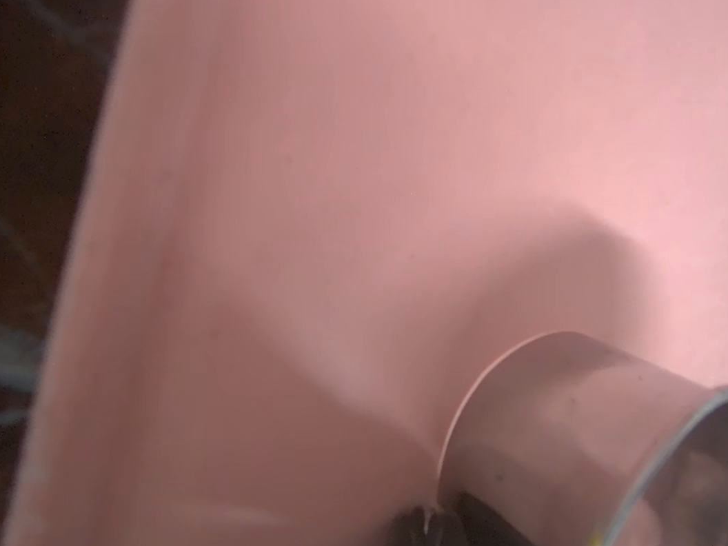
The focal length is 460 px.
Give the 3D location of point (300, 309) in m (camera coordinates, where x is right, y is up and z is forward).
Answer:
(-0.009, -0.005, 0.072)

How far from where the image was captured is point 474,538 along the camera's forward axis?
0.084 m

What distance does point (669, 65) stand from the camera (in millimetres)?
93

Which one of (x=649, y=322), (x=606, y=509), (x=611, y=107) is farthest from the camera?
(x=649, y=322)

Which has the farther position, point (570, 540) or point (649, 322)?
point (649, 322)

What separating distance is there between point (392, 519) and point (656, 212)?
0.089m

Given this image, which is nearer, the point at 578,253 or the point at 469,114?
the point at 469,114

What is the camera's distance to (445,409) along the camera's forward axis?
0.300 feet

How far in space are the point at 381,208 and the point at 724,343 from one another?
0.480ft

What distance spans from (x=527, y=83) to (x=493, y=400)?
5.6cm

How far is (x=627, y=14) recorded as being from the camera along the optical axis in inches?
3.28

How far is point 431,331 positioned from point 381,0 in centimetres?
5.0

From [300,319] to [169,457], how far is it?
25 millimetres

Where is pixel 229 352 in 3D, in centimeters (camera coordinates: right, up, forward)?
(-1.8, -1.1, 6.9)

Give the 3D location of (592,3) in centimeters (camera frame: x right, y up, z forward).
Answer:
(4.1, 4.5, 7.9)

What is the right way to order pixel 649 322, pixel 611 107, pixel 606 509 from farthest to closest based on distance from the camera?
pixel 649 322
pixel 611 107
pixel 606 509

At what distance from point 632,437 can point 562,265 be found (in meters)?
0.037

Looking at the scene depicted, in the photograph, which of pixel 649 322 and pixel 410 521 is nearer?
pixel 410 521

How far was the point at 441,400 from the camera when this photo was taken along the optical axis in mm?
91

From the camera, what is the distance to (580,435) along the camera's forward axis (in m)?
0.073

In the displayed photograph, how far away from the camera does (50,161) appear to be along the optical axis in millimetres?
55

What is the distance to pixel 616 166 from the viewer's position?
3.67 inches

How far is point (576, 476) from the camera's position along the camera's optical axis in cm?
6.9
